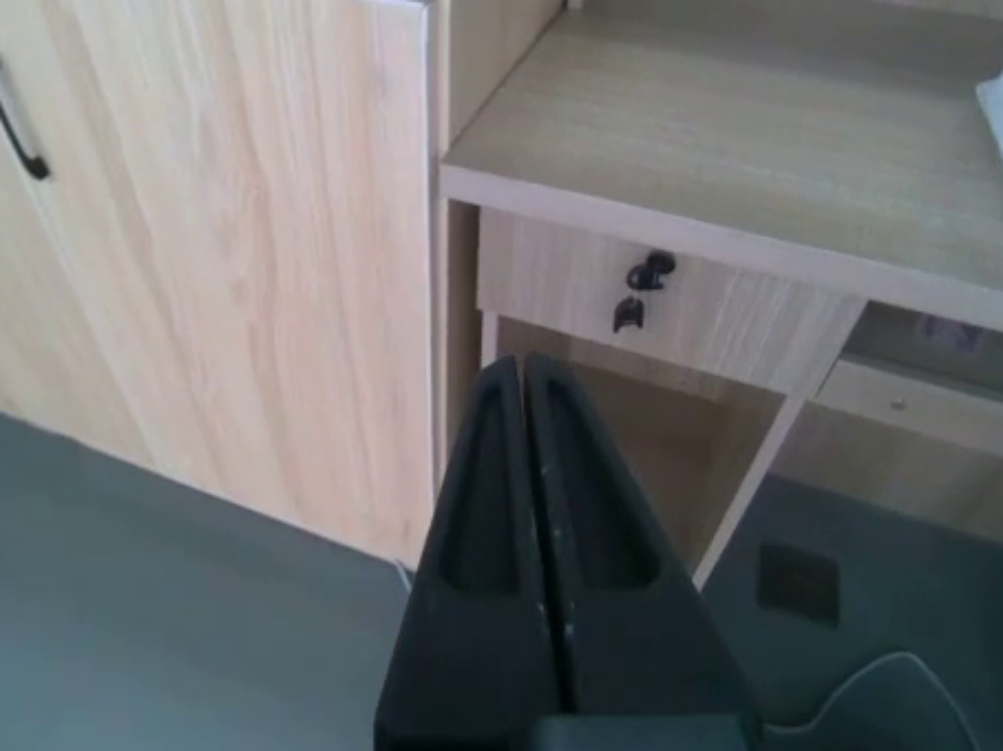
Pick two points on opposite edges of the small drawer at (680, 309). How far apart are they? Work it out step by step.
Real size ≈ 27.8 cm
Endpoints: (480, 260), (838, 349)
Apparent size = sqrt((838 - 480)^2 + (349 - 260)^2) = 369 px
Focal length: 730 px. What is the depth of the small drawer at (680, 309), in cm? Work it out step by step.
Depth = focal length * real size / apparent size = 730 * 27.8 / 369 = 55.0 cm
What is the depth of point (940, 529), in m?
1.157
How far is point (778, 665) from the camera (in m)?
1.025
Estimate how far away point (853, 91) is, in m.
0.614
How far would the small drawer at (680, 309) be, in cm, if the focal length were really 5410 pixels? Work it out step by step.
Depth = focal length * real size / apparent size = 5410 * 27.8 / 369 = 407.6 cm
